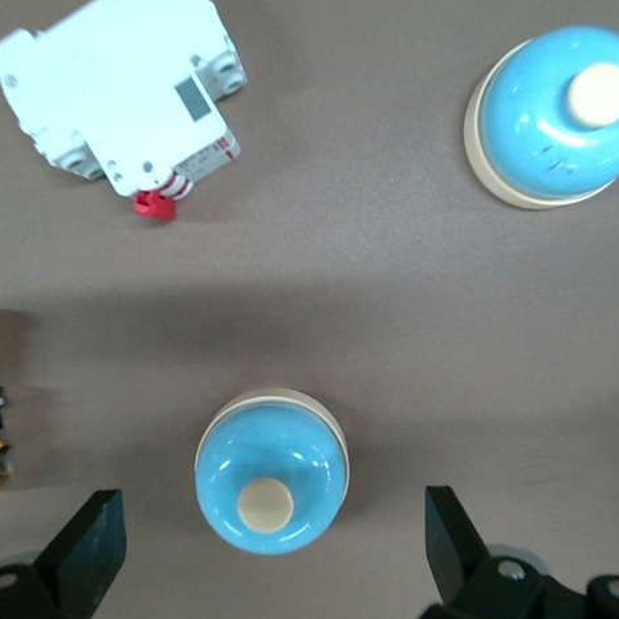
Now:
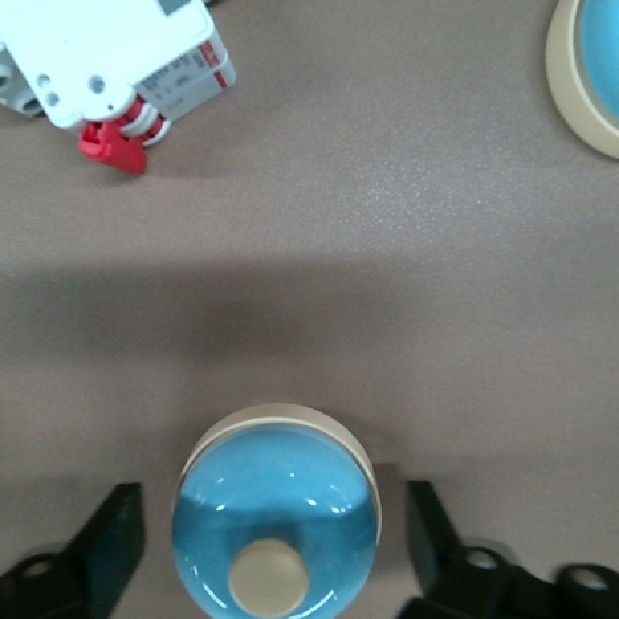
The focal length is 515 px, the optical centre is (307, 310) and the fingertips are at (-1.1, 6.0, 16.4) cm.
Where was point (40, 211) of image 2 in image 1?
[97, 247]
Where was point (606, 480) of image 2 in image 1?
[519, 443]
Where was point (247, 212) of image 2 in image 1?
[249, 247]
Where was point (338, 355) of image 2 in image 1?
[317, 351]
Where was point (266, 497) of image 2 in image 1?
[264, 452]
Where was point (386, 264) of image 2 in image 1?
[351, 284]
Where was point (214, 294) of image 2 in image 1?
[224, 307]
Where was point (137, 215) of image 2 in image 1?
[168, 250]
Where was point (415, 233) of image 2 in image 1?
[372, 262]
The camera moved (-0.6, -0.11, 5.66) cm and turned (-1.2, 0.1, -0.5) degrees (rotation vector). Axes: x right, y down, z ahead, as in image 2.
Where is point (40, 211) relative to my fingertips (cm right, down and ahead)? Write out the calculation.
In image 1: (97, 247)
Lens distortion: small
Corrected for the turn = (97, 247) rotated by (1.2, -0.1, 0.5) degrees = (96, 234)
Shift in x = 96 - 40 = 56 px
Pixels from centre = 96 - 307 = -211 px
Depth = (focal length × move right - pixels from centre × move ahead) / shift = (515 × (-0.6) - (-211) × 5.66) / 56 = (-309 - (-1194.26)) / 56 = 885.26 / 56 = 15.8 cm
Right of the camera = (x - centre x) × depth / focal length = (40 - 307) × 15.8 / 515 = -8.2 cm
Down from the camera = (y - centre y) × depth / focal length = (211 - 310) × 15.8 / 515 = -3.0 cm
Offset = (right, down, depth) - fingertips = (-8.2, -3.0, 15.8) - (-1.1, 6.0, 16.4) = (-7.1, -9.0, -0.6) cm
If I closed now, would that point be between the fingertips? no
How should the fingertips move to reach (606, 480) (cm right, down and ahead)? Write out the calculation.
In image 1: (519, 443)
Lens distortion: small
Corrected for the turn = (519, 443) rotated by (1.2, -0.1, 0.5) degrees = (516, 433)
Shift in x = 516 - 606 = -90 px
Pixels from centre = 516 - 307 = 209 px
Depth = (focal length × move right - pixels from centre × move ahead) / shift = (515 × (-0.6) - 209 × 5.66) / (-90) = (-309 - 1182.94) / (-90) = -1491.94 / (-90) = 16.6 cm
Right of the camera ≈ 9.8 cm
Down from the camera ≈ 5.5 cm
Offset = (right, down, depth) - fingertips = (9.8, 5.5, 16.6) - (-1.1, 6.0, 16.4) = (10.9, -0.5, 0.2) cm
If I closed now, would that point be between the fingertips? no
